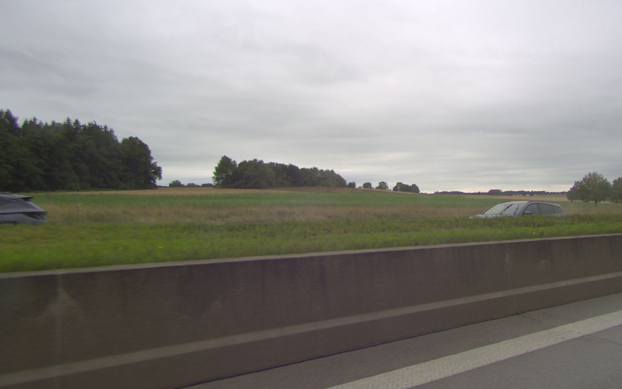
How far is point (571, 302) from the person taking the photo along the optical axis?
5.66m

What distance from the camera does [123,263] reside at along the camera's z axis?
135 inches

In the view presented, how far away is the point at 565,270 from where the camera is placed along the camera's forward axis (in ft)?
19.3

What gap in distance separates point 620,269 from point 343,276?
564cm

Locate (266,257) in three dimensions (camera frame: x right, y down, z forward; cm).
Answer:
(-42, 57, 388)

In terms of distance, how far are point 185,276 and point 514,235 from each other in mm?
4682

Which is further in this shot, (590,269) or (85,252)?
(590,269)

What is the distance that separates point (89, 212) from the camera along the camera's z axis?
436 inches

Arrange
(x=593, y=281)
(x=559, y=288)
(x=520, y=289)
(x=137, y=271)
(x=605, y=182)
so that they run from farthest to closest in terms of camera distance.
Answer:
(x=605, y=182) > (x=593, y=281) > (x=559, y=288) > (x=520, y=289) > (x=137, y=271)

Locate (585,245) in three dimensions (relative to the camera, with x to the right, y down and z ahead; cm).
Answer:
(445, 80, 636)

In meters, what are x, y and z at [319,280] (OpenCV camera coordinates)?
(0.08, 0.81, 4.02)

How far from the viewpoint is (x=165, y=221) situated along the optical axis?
5887 millimetres

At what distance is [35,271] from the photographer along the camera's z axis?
10.1 feet

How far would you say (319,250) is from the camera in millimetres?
4267

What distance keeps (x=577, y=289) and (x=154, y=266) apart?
599cm

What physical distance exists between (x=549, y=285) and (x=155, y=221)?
564 cm

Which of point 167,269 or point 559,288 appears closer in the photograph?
point 167,269

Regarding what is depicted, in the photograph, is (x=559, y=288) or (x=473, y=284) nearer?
(x=473, y=284)

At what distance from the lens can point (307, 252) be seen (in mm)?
4234

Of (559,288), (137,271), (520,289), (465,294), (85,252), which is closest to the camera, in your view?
(137,271)

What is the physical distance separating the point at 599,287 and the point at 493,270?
2.55 metres

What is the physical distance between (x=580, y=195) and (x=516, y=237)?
7693 cm

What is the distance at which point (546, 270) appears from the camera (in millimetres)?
5730
